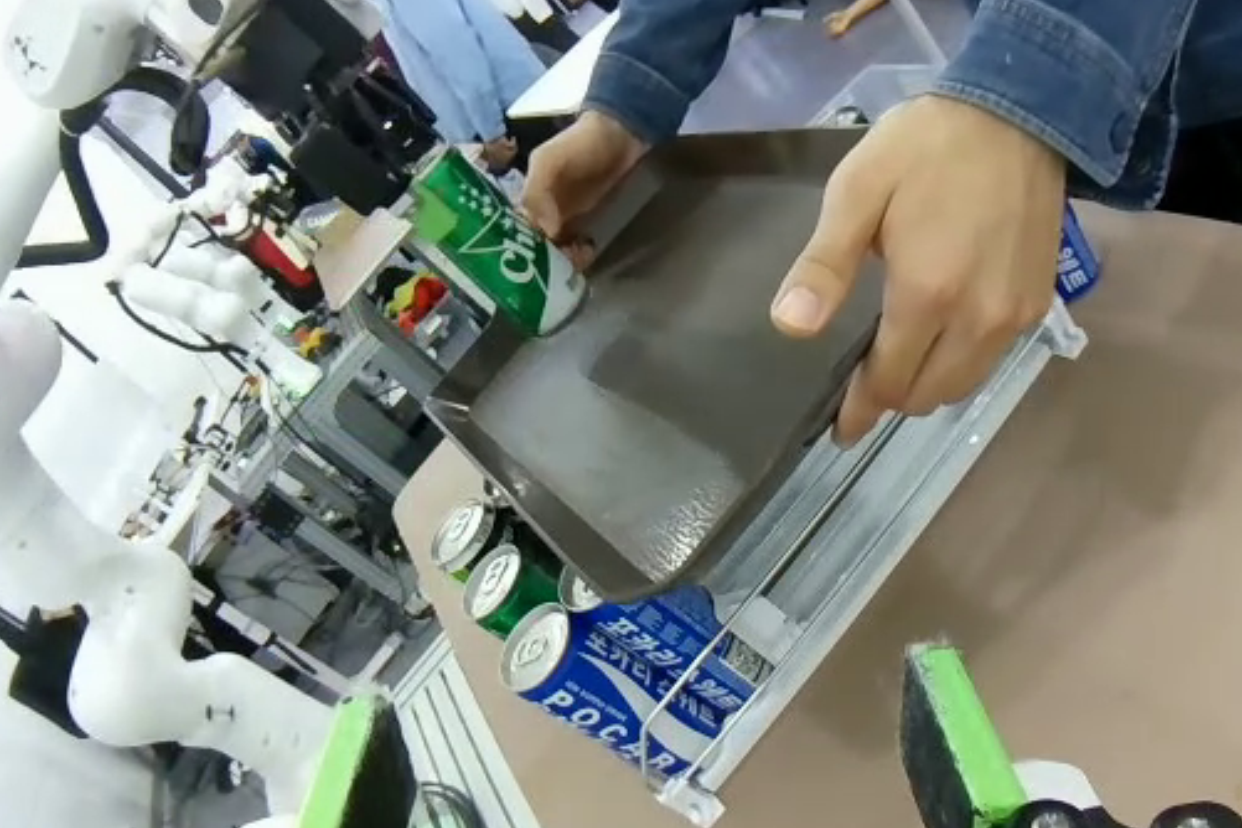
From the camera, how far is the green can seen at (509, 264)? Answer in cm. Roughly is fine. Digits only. 53
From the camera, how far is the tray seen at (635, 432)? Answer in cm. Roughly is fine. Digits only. 50
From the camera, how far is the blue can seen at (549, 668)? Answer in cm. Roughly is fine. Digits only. 44
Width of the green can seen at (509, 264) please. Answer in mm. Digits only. 49
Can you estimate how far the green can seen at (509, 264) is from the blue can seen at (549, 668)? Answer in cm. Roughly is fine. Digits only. 24
